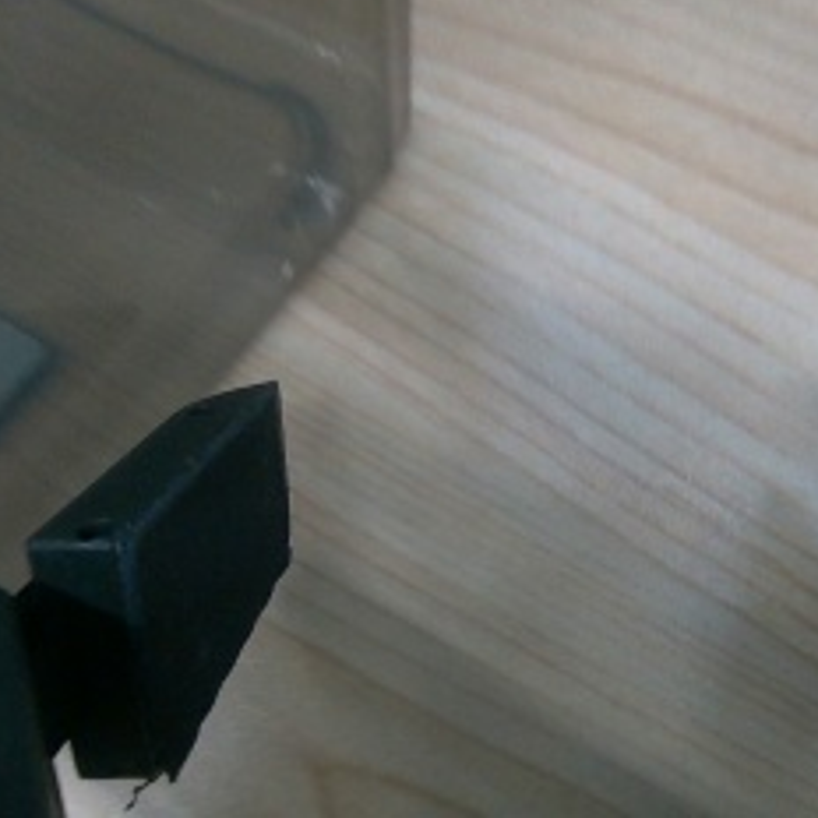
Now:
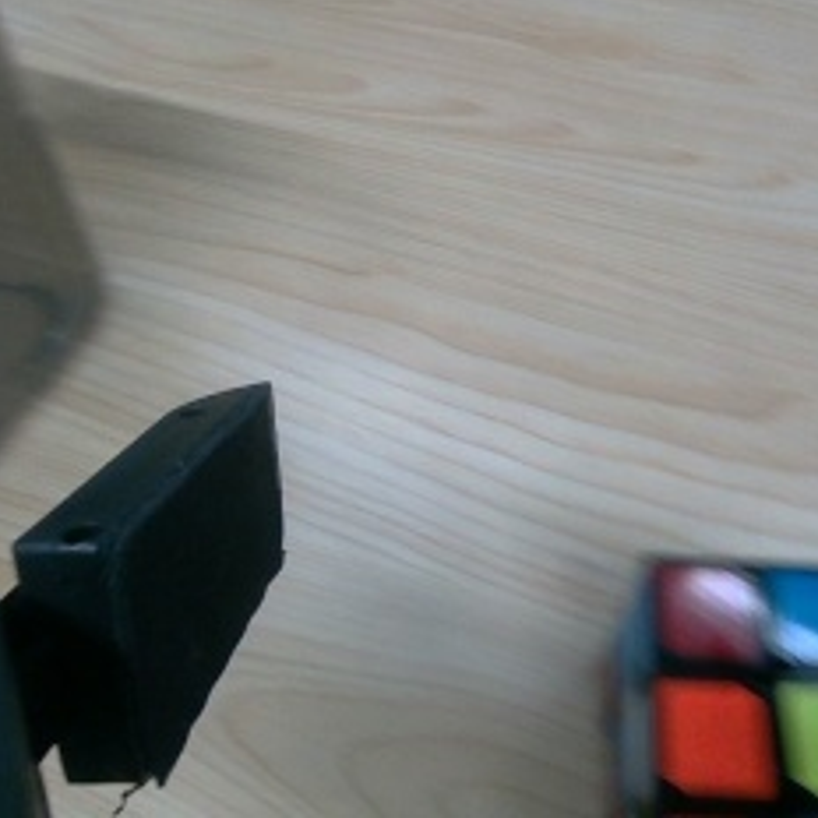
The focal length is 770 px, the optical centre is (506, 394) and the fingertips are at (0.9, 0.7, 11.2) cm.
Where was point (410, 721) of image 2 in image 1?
out of view
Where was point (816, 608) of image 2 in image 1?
out of view
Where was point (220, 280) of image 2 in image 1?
[586, 127]
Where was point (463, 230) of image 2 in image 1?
out of view
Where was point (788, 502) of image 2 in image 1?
out of view
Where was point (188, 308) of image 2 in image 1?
[531, 166]
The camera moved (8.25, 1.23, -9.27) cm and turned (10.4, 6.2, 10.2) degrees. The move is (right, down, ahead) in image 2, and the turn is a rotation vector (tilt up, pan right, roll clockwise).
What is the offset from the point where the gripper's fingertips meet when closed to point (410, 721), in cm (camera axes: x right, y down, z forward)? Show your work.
In image 1: out of view, so can't triangulate
Depth by eye ≈ 16.7 cm
Right of the camera = (x - centre x) * depth / focal length = (410 - 506) * 16.7 / 770 = -2.1 cm
Down from the camera = (y - centre y) * depth / focal length = (721 - 394) * 16.7 / 770 = 7.1 cm
From the fingertips = (right, down, depth) - fingertips = (-2.1, 7.1, 16.7) - (0.9, 0.7, 11.2) = (-3.0, 6.4, 5.5) cm
Is that point where the fingertips would close? no
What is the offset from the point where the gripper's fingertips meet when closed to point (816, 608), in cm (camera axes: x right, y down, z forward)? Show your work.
In image 1: out of view, so can't triangulate
Depth by eye ≈ 12.4 cm
Right of the camera = (x - centre x) * depth / focal length = (816 - 506) * 12.4 / 770 = 5.0 cm
Down from the camera = (y - centre y) * depth / focal length = (608 - 394) * 12.4 / 770 = 3.4 cm
From the fingertips = (right, down, depth) - fingertips = (5.0, 3.4, 12.4) - (0.9, 0.7, 11.2) = (4.1, 2.7, 1.2) cm
Is that point where the fingertips would close? no
